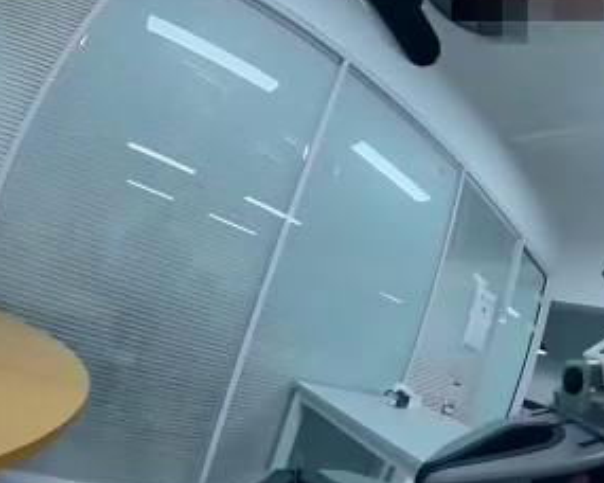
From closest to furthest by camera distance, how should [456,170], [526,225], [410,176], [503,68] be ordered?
1. [410,176]
2. [456,170]
3. [503,68]
4. [526,225]

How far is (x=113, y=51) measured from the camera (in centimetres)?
108.8

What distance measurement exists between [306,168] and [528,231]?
2397 mm

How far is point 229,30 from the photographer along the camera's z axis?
1.33 meters

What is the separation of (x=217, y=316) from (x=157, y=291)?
0.26 meters

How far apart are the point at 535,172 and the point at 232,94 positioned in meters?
2.90

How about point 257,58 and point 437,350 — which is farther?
point 437,350

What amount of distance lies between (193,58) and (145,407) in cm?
142.6

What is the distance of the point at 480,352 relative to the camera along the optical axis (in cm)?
219.9

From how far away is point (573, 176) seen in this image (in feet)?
9.50

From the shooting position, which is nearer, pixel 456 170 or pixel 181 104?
pixel 181 104

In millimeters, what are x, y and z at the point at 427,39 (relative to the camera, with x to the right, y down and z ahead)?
(793, -1343, 1942)

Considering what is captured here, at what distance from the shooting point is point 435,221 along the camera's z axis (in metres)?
1.92

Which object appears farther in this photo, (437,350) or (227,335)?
(437,350)

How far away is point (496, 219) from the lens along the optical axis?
233.4cm

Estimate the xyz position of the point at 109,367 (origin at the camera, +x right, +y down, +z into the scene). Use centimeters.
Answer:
(-72.6, 44.2, 101.3)

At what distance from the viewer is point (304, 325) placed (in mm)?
1426

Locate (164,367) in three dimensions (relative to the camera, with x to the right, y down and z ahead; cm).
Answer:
(-54.4, 47.6, 111.6)

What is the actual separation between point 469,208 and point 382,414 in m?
1.57

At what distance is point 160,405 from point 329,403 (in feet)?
2.26

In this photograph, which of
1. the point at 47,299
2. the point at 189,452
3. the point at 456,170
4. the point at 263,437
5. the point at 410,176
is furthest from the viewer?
the point at 456,170

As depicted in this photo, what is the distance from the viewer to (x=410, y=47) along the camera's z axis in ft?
6.18

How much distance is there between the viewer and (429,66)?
2.00 m
